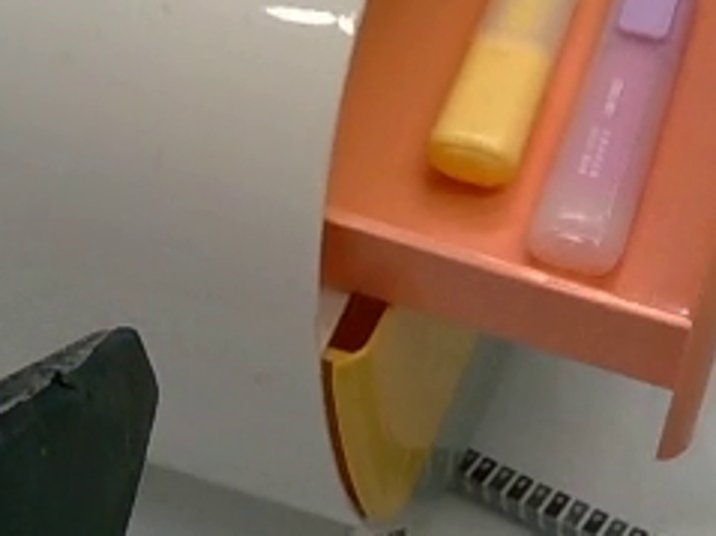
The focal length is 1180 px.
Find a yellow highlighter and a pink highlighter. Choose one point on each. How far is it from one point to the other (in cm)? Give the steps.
Yellow highlighter: pixel (480, 130), depth ≈ 29.3 cm
Pink highlighter: pixel (594, 190), depth ≈ 28.6 cm
Offset in the image plane ≈ 3.2 cm
Depth offset = 29.3 − 28.6 = 0.7 cm
Distance = √(offset in the image plane² + depth offset²) = √(3.2² + 0.7²) = 3.3 cm
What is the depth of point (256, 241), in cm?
26.4
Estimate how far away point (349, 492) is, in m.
0.317
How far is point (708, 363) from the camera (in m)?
0.257
